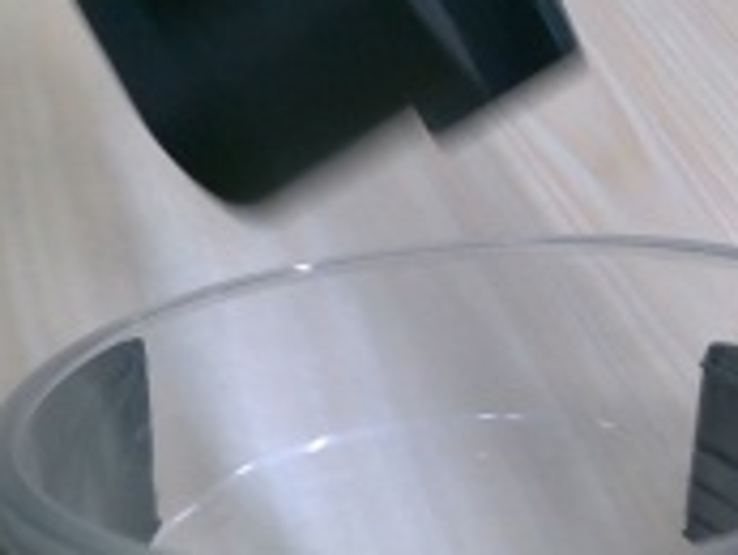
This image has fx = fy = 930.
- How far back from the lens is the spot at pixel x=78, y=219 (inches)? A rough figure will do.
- 9in
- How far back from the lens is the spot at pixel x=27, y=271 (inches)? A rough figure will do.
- 8in
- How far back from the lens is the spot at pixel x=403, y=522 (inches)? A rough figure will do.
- 7in
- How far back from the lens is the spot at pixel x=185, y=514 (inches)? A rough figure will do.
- 6in
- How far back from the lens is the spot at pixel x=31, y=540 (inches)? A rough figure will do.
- 3in
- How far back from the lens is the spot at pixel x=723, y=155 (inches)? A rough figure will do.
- 11in
